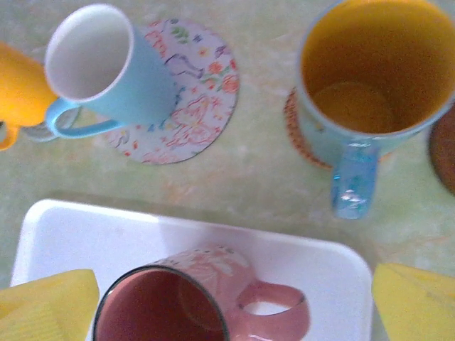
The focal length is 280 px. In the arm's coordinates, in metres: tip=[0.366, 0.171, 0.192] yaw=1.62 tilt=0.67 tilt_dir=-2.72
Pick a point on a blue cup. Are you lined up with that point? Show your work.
Blue cup: pixel (377, 60)
Spot straight below the gripper: (286, 241)
Gap right in the image ≈ 0.077 m
Gap up in the image ≈ 0.129 m
Image right, in the arm's axes = (cos(yaw), sin(yaw)) = (cos(1.62), sin(1.62)) = (-0.049, 0.999)
Image up, in the arm's axes = (-sin(yaw), cos(yaw)) = (-0.999, -0.049)
Move = gap right × image right + gap up × image up = 0.077 × (-0.049, 0.999) + 0.129 × (-0.999, -0.049) = (-0.133, 0.071) m
Target = tip + move = (0.366, 0.171) + (-0.133, 0.071) = (0.233, 0.242) m
Length of the move = √((-0.133)² + 0.071²) = 0.151 m
Lined up (within 0.02 m)? 0.151 ≥ 0.02, so no
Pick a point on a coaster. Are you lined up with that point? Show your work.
Coaster: pixel (200, 60)
Spot straight below the gripper: (286, 241)
Gap right in the image ≈ -0.083 m
Gap up in the image ≈ 0.197 m
Image right, in the arm's axes = (cos(yaw), sin(yaw)) = (cos(1.62), sin(1.62)) = (-0.049, 0.999)
Image up, in the arm's axes = (-sin(yaw), cos(yaw)) = (-0.999, -0.049)
Move = gap right × image right + gap up × image up = -0.083 × (-0.049, 0.999) + 0.197 × (-0.999, -0.049) = (-0.193, -0.093) m
Target = tip + move = (0.366, 0.171) + (-0.193, -0.093) = (0.173, 0.078) m
Length of the move = √((-0.193)² + (-0.093)²) = 0.214 m
Lined up (within 0.02 m)? 0.214 ≥ 0.02, so no
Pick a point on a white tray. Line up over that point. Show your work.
White tray: pixel (65, 236)
Spot straight below the gripper: (286, 241)
Gap right in the image ≈ -0.254 m
Gap up in the image ≈ 0.006 m
Image right, in the arm's axes = (cos(yaw), sin(yaw)) = (cos(1.62), sin(1.62)) = (-0.049, 0.999)
Image up, in the arm's axes = (-sin(yaw), cos(yaw)) = (-0.999, -0.049)
Move = gap right × image right + gap up × image up = -0.254 × (-0.049, 0.999) + 0.006 × (-0.999, -0.049) = (0.006, -0.254) m
Target = tip + move = (0.366, 0.171) + (0.006, -0.254) = (0.372, -0.083) m
Length of the move = √(0.006² + (-0.254)²) = 0.254 m
Lined up to begin with (within 0.02 m)? 0.254 ≥ 0.02, so no
